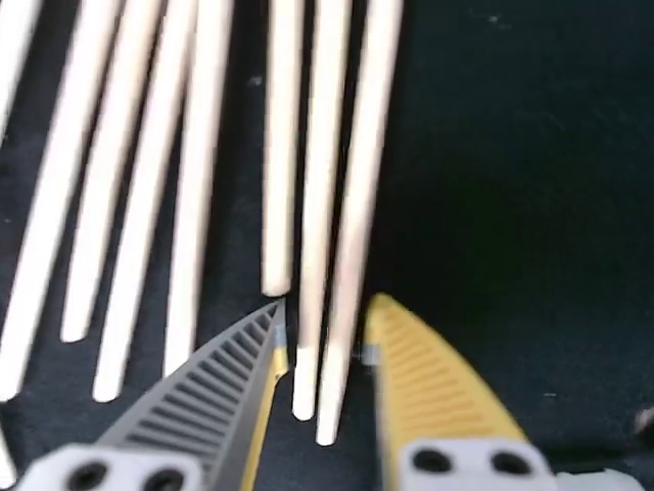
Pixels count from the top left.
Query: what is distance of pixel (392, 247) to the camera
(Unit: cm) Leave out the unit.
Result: 11.5
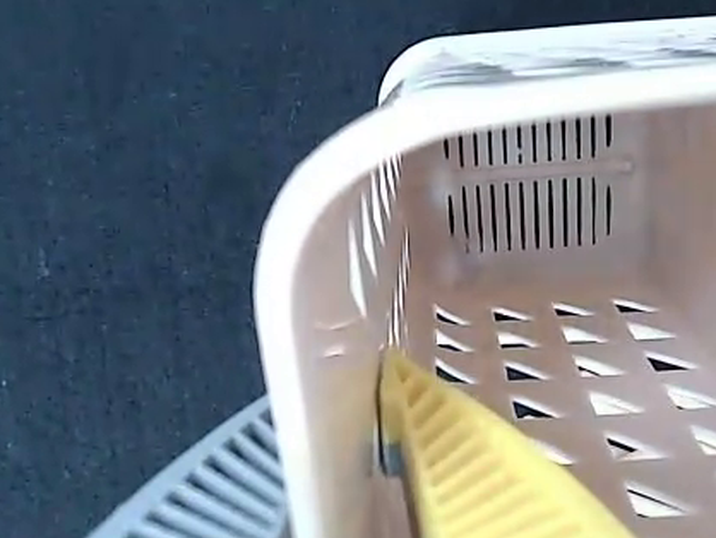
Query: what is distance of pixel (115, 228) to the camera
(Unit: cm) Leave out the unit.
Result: 34.3
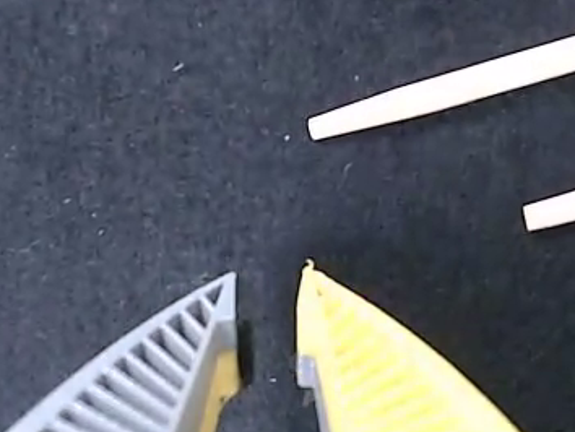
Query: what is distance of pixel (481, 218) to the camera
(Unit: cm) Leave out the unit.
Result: 12.7
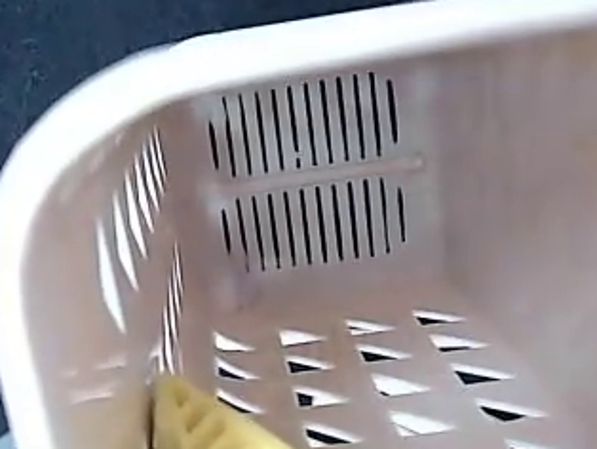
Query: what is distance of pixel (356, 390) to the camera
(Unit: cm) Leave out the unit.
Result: 24.3
